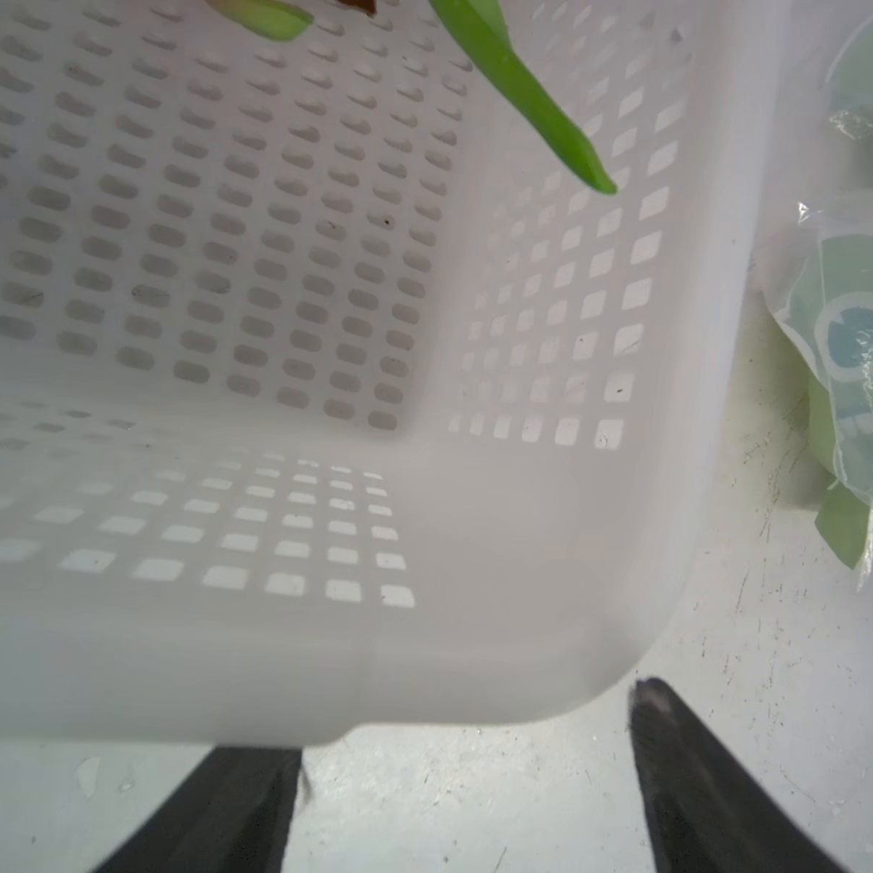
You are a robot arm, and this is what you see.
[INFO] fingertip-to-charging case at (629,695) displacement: not in this picture
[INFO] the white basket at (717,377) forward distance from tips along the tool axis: 33mm
